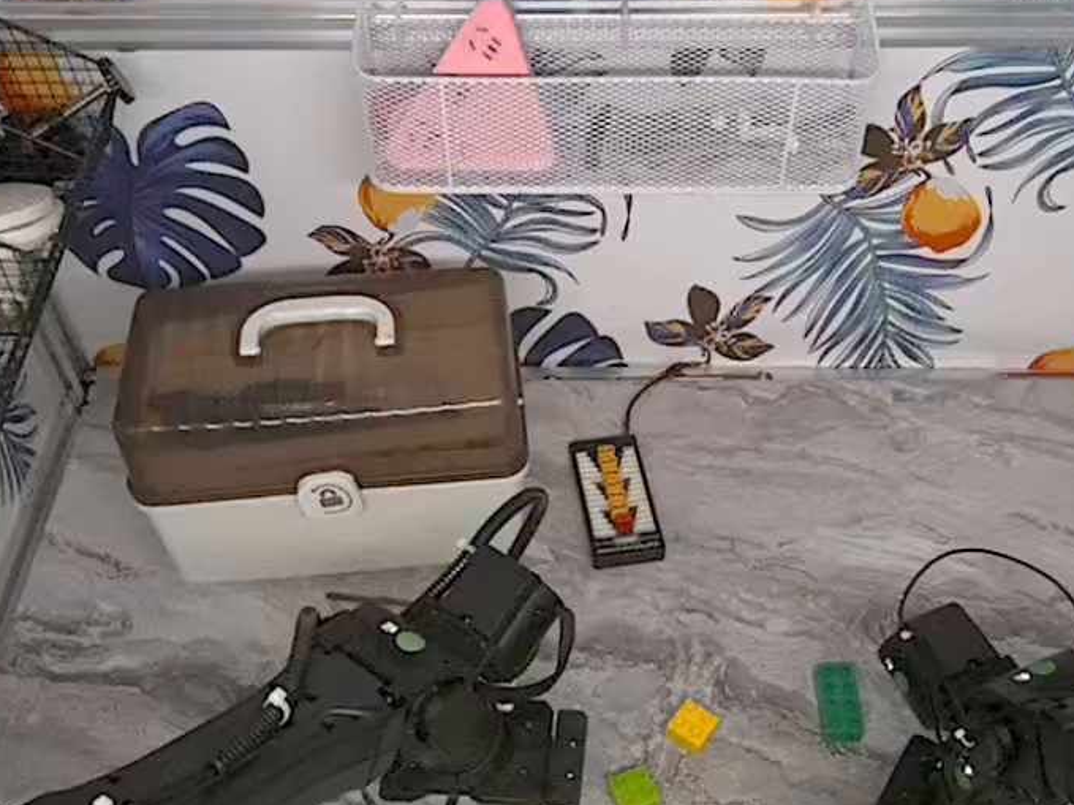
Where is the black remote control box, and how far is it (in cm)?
(622, 527), 108.8 cm
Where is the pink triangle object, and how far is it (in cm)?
(480, 116), 90.5 cm
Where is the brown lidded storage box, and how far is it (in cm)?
(271, 424), 90.1 cm
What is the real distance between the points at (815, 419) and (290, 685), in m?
0.747
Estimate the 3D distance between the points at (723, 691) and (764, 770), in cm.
7.7
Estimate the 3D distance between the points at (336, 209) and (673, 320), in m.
0.357
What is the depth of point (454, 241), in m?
1.150
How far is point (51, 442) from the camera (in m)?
1.234
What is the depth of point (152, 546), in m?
1.011
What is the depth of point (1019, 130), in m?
1.043
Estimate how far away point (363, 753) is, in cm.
57.6
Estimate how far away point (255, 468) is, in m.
0.941
